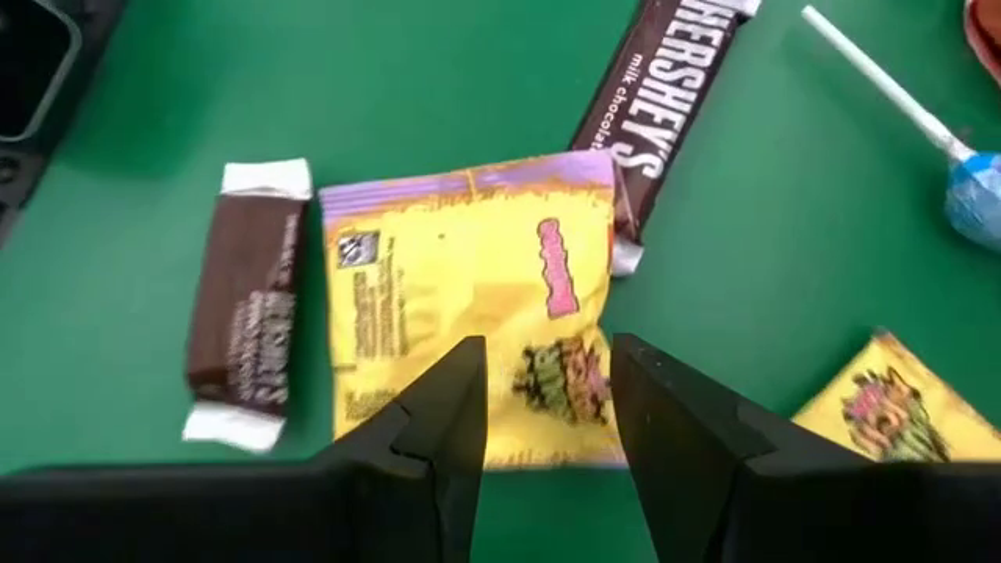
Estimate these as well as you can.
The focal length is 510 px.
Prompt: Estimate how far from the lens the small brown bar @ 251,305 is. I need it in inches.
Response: Approx. 5 inches.

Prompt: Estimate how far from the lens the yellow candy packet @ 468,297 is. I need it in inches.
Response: Approx. 5 inches.

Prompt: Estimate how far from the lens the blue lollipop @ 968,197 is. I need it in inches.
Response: Approx. 5 inches.

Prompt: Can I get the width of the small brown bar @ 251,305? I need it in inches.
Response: Approx. 1 inch.

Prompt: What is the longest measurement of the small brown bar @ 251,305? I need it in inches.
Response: Approx. 3 inches.

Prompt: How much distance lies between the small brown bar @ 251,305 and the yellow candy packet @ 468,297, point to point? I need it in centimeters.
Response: Approx. 6 centimeters.

